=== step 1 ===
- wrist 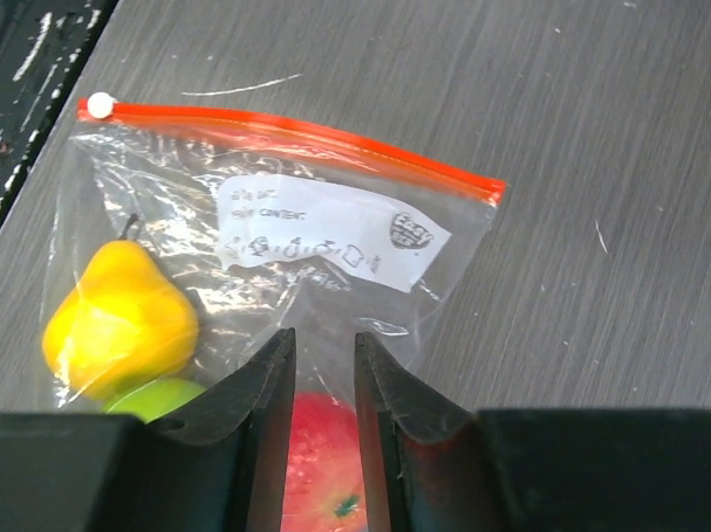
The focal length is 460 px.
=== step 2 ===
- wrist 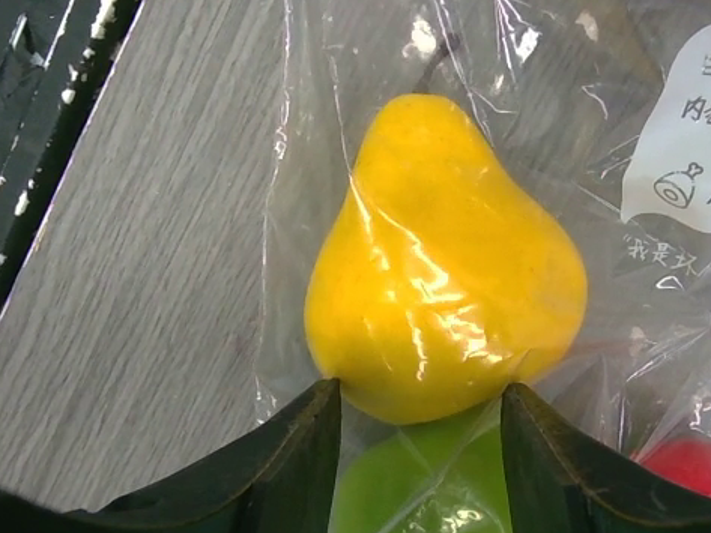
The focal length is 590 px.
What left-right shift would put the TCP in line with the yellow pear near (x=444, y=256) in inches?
0.2 inches right
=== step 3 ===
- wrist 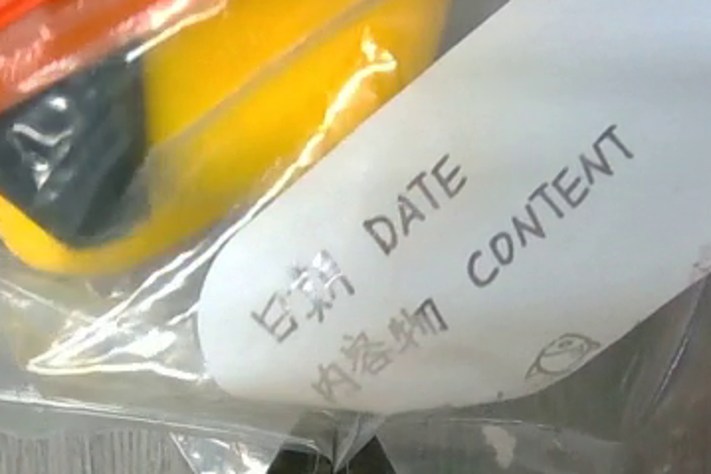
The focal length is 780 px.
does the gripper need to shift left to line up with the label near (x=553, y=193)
no
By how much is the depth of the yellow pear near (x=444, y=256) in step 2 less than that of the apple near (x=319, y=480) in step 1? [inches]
3.6 inches
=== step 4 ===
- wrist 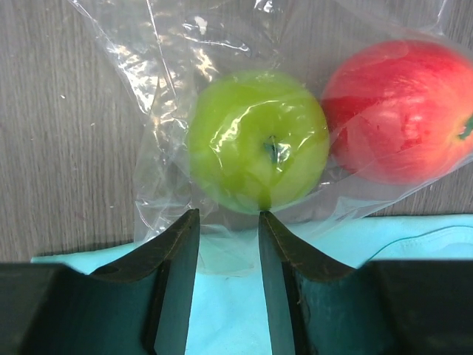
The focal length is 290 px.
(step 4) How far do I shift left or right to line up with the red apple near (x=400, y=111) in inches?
3.0 inches right
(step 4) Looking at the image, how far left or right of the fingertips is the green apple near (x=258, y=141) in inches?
0.5 inches right
